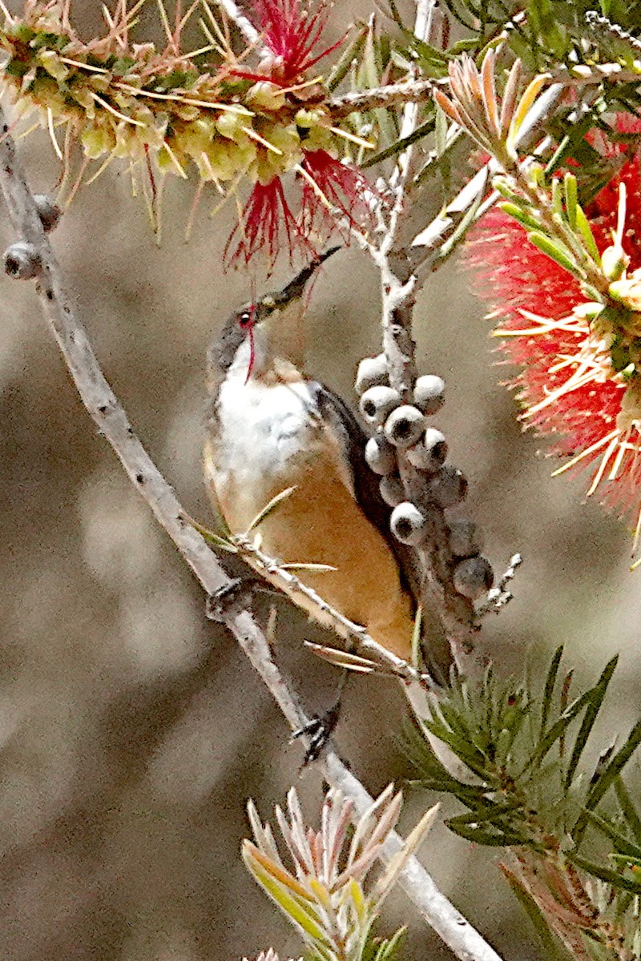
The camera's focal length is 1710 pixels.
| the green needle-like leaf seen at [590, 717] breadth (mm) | 3 |
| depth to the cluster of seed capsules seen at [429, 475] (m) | 0.397 |
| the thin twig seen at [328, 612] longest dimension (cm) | 5.7 |
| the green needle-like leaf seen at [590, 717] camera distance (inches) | 14.4 |
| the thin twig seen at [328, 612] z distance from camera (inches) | 15.8 |
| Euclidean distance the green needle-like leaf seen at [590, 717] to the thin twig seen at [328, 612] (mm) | 69 |
